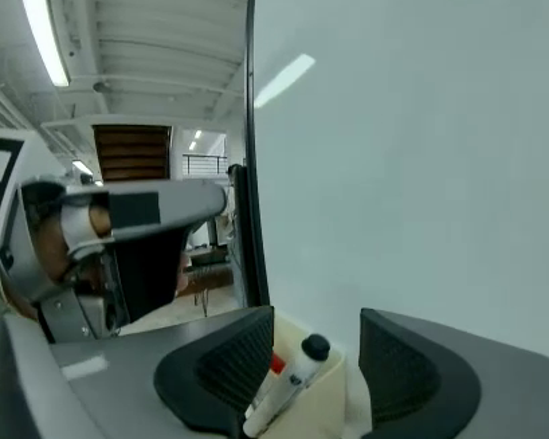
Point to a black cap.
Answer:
(316, 347)

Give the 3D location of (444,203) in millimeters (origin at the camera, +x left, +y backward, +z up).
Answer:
(-76, -71, 7)

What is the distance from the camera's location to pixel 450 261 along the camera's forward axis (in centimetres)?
7.0

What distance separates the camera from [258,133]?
0.20 m

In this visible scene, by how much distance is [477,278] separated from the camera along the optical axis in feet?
0.20

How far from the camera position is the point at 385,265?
0.10 meters

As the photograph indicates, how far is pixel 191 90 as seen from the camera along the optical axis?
7.971 feet

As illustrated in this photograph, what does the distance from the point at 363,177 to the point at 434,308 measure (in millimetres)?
82

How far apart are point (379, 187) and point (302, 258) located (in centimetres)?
8.9

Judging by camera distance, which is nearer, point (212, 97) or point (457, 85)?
point (457, 85)

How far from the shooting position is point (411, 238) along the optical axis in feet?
0.28

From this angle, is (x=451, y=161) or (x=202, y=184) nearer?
(x=451, y=161)

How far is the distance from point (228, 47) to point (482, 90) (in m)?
2.46

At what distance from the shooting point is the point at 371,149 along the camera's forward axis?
0.331 ft

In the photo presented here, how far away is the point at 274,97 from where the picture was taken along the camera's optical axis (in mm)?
175

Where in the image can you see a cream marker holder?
(290, 420)

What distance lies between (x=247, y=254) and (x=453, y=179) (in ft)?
0.69

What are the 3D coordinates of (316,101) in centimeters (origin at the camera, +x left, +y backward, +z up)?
(-2.7, -13.2, 8.6)

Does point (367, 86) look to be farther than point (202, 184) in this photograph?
No
